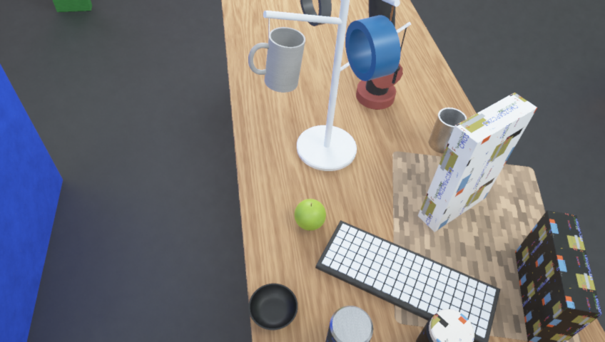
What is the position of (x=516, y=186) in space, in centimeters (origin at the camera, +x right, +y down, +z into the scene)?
(52.8, 3.8, 114.7)

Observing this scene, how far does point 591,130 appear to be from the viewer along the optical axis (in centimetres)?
235.5

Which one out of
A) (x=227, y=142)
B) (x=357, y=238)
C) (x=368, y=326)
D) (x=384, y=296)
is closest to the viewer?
(x=368, y=326)

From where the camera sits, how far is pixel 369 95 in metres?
1.291

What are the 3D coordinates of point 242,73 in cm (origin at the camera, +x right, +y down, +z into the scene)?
(-17.8, -29.0, 138.4)

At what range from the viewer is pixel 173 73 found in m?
2.489

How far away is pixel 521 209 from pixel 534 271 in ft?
0.739

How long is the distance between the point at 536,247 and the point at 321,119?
0.615m

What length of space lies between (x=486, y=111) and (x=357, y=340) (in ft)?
1.591

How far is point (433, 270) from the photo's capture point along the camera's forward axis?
38.06 inches

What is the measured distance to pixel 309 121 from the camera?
126.3 centimetres

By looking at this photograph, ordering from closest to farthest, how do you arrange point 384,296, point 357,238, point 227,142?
point 384,296 < point 357,238 < point 227,142

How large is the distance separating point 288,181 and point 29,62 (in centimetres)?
206.9

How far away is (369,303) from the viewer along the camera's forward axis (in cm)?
92.8

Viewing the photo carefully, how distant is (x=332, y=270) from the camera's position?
0.956 m

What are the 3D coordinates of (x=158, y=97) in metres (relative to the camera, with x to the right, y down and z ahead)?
(-0.733, -0.371, 2.353)

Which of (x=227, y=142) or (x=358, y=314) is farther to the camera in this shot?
(x=227, y=142)

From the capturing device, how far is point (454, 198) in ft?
3.161

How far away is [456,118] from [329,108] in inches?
13.77

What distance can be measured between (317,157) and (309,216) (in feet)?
0.709

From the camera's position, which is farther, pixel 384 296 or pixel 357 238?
pixel 357 238

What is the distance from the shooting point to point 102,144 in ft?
6.986
